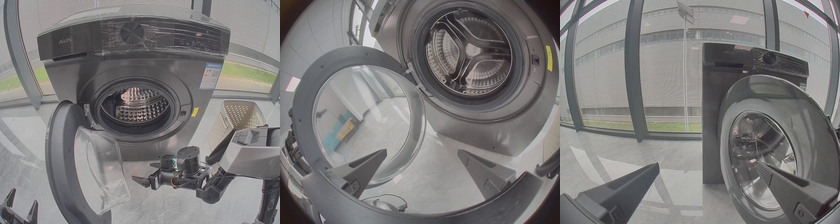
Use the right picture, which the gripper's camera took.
For pixel x=776, y=73 versus pixel x=675, y=50, the deeper object is pixel x=675, y=50.
Between pixel x=665, y=89 and pixel x=730, y=77, the one more in the foreground is pixel x=730, y=77.
The actual distance between pixel x=673, y=146 and pixel x=675, y=50 is close to 99.6cm.
Along the camera's viewing axis, pixel x=673, y=146 is 106.0cm out.
Pixel x=630, y=147 has a depth from the camera of 100.2cm.
Pixel x=687, y=197 sits 53.6cm from the camera.
The distance from pixel x=630, y=147 to pixel x=665, y=89 is 74.2cm.
